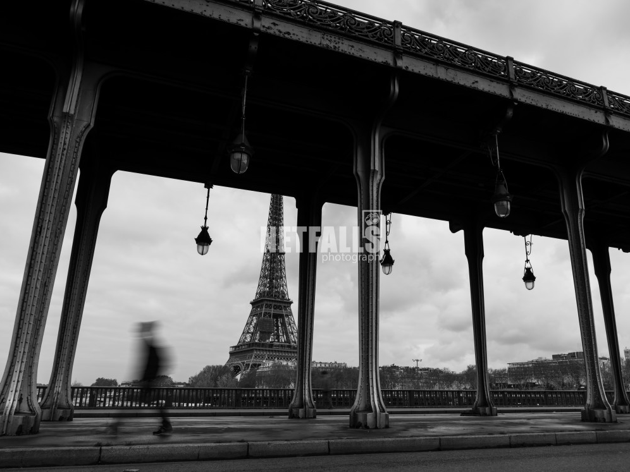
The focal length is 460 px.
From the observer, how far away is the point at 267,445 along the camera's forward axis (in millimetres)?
6316

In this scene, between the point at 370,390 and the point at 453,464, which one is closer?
the point at 453,464

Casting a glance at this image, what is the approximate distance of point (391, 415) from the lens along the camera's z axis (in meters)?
15.4

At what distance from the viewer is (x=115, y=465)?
5450 millimetres

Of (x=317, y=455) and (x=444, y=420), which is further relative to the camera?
(x=444, y=420)

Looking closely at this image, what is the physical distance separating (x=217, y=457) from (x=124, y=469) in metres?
1.27

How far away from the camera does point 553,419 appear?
39.1 ft

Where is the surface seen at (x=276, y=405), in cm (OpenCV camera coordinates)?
(-158, 698, 1890)

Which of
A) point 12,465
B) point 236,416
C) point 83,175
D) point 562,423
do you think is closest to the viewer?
point 12,465

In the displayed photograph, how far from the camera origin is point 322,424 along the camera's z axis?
9.97 metres

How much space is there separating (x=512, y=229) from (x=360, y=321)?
11.1 meters

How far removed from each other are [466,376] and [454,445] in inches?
3108

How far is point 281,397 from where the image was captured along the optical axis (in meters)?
19.3

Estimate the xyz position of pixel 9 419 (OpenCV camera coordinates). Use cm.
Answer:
(-444, 267, 679)

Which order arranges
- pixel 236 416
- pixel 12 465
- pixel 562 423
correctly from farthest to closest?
pixel 236 416
pixel 562 423
pixel 12 465

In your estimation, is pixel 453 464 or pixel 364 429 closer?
pixel 453 464

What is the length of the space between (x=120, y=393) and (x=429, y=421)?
11264 mm

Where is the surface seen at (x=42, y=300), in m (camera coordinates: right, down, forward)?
(-4.46, 1.06, 7.62)

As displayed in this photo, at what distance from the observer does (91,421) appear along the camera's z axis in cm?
1056

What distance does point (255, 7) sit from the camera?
29.4ft

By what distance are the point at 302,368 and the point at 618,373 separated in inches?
460

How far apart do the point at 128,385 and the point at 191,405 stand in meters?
2.39

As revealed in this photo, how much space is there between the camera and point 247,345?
63508mm
